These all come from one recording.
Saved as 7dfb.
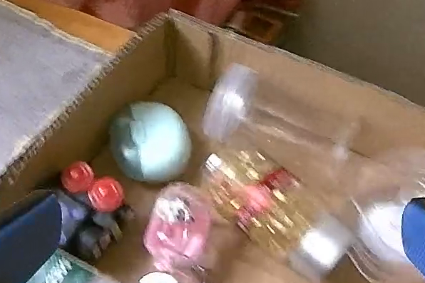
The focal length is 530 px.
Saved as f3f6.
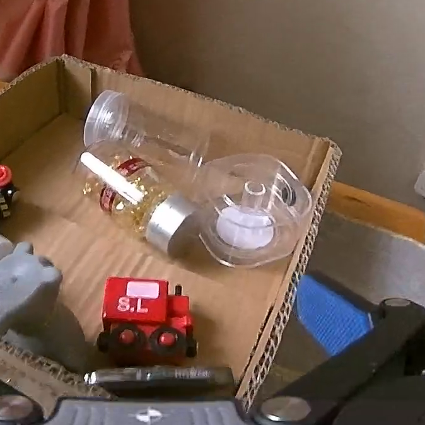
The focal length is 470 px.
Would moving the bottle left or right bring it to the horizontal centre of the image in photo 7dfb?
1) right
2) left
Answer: 2)
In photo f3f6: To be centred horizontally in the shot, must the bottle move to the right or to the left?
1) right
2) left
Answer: 1)
